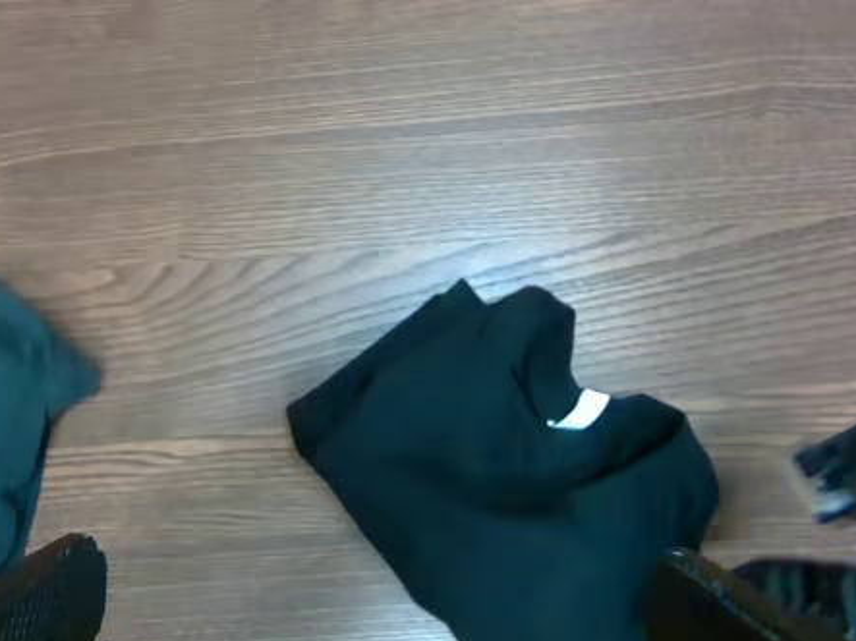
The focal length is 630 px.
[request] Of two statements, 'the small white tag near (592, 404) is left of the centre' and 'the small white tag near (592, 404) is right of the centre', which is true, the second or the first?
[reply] the second
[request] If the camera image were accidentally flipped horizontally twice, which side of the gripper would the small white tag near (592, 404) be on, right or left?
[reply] right
